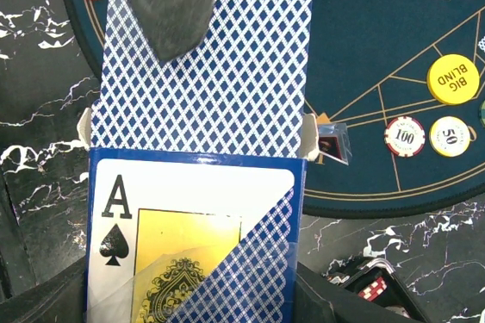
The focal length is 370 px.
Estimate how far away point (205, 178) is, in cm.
11.0
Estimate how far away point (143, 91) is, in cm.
11.4
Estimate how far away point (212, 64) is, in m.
0.11
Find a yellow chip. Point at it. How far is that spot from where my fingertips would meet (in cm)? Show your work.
Where the fingertips would meet: at (187, 257), depth ≈ 14.9 cm
Yellow chip: at (453, 77), depth ≈ 36.7 cm
Ahead = object depth − fingertip depth = 36.7 − 14.9 = 21.8 cm
Right of the fingertips ≈ 26.2 cm
Down from the fingertips ≈ -15.1 cm
Distance = √(ahead² + right² + down²) = √(21.8² + 26.2² + (-15.1)²) = 37.3 cm
